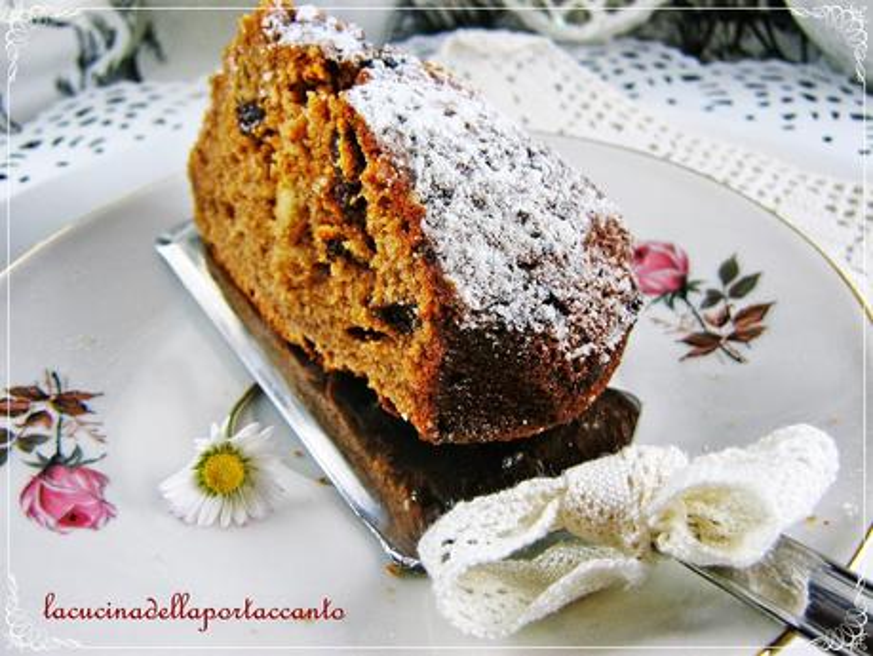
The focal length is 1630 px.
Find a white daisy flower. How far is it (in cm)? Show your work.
Pixel: (229, 476)
Edge pixels: (172, 510), (276, 449)
Apparent span = sqrt((276 - 172)^2 + (510 - 449)^2) = 121 px
Actual span: about 2.3 cm
Distance from the camera = focal length * actual span / apparent span = 1630 * 2.3 / 121 = 31.0 cm
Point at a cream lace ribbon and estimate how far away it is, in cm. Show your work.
Pixel: (617, 523)
Edge pixels: (434, 577), (834, 463)
Apparent span = sqrt((834 - 434)^2 + (577 - 463)^2) = 416 px
Actual span: about 7.0 cm
Distance from the camera = focal length * actual span / apparent span = 1630 * 7.0 / 416 = 27.4 cm
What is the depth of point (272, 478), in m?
0.308
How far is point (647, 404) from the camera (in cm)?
33.0
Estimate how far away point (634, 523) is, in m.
0.279
